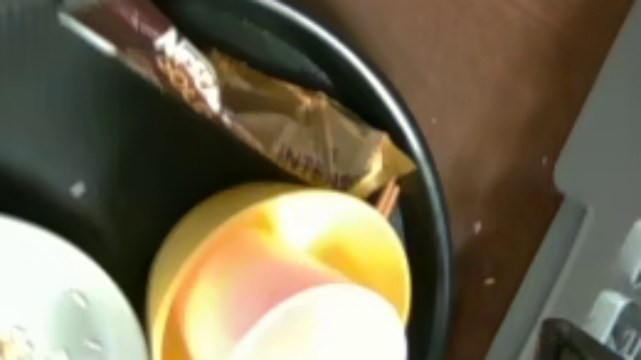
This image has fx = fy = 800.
Input: Not the pixel distance, the real one: how far is point (x=235, y=292) from point (x=371, y=45) in centimetres? Digits only.
Output: 14.3
Input: Judging by depth only, is point (x=343, y=181) nearer to the viewer than point (x=151, y=48)?
Output: No.
Input: What depth does the camera see point (x=82, y=279) at in centimetres? Digits only.
Output: 32.8
Input: Report the depth value at point (x=235, y=292). Use centimetres. Digits only.
Output: 30.5
Input: Which has the larger depth value, point (x=77, y=13) or point (x=371, y=45)?
Output: point (x=371, y=45)
Input: Distance of point (x=119, y=166) from camera < 18 cm?
Output: No.
